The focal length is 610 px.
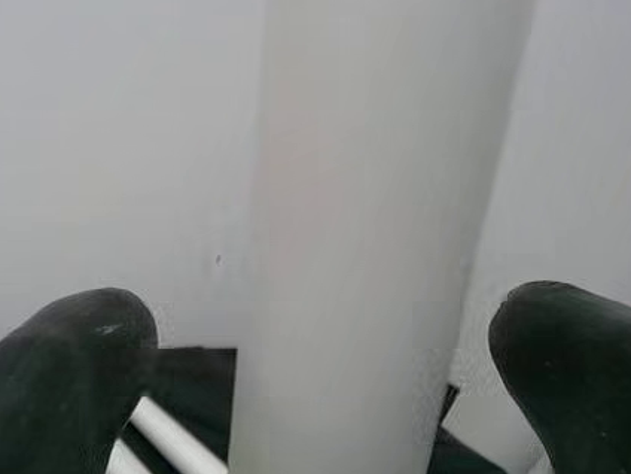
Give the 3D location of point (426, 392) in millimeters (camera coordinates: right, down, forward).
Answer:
(19, 27, 102)

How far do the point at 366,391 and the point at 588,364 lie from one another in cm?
3.2

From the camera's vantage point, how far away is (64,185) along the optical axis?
51.2 centimetres

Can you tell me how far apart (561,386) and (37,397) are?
0.219ft

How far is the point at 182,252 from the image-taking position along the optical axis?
0.601 meters

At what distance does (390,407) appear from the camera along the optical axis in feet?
0.317

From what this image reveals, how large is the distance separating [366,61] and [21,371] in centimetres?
5.6

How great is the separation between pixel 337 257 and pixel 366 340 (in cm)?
1.5

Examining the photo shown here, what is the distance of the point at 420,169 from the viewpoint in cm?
8.3

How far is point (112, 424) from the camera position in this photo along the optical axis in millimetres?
77

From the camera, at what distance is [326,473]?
0.307ft

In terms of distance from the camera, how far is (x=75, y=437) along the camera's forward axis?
2.53 inches

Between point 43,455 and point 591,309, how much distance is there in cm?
7.1

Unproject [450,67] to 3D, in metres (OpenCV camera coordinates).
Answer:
(0.017, -0.021, 0.079)

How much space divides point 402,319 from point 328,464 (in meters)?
0.026

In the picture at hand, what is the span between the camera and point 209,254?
618 mm

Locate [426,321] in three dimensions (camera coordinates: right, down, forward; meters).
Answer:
(0.017, 0.013, 0.095)

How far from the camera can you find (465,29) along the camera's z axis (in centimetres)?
7.8

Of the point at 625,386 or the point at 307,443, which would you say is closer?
the point at 625,386
